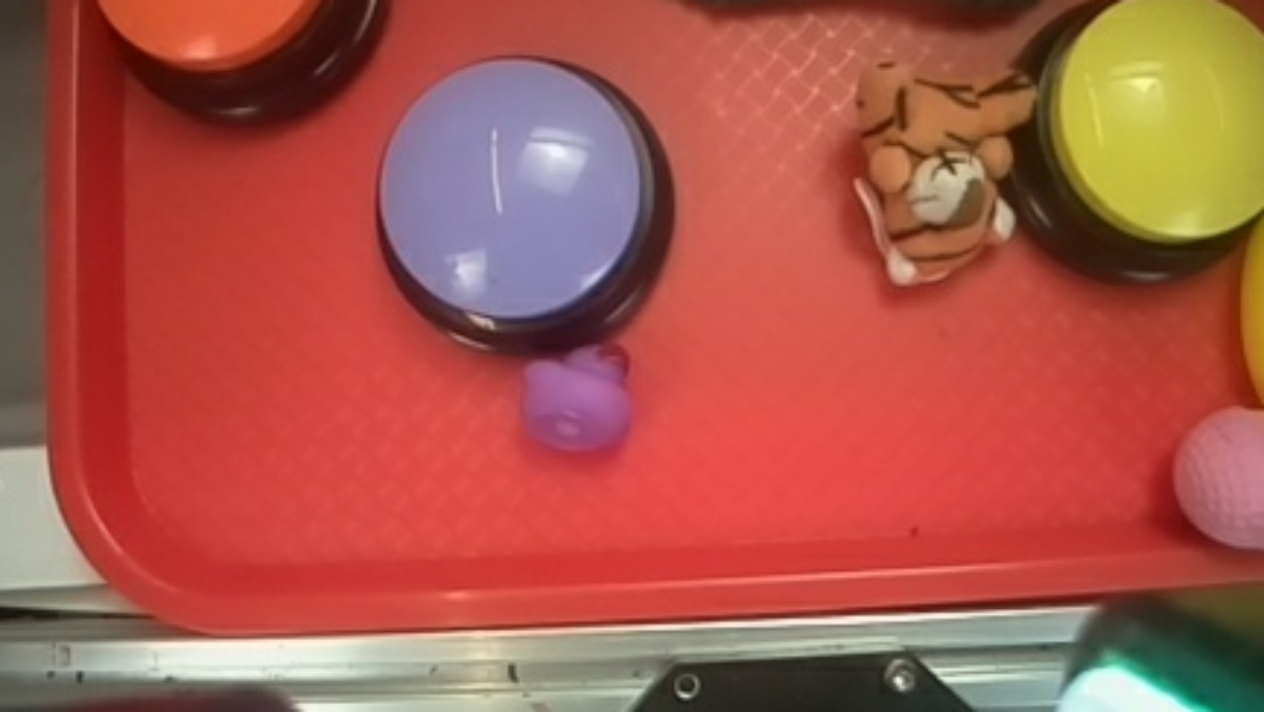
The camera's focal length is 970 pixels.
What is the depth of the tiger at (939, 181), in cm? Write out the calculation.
Real size ≈ 5.7 cm
Endpoints: (932, 281), (947, 80)
Apparent size = √((947 - 932)² + (281 - 80)²) = 202 px
Depth = focal length · real size / apparent size = 970 · 5.7 / 202 = 27.4 cm
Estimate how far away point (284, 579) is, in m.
0.280
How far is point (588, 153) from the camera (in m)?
0.259
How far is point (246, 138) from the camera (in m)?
0.289
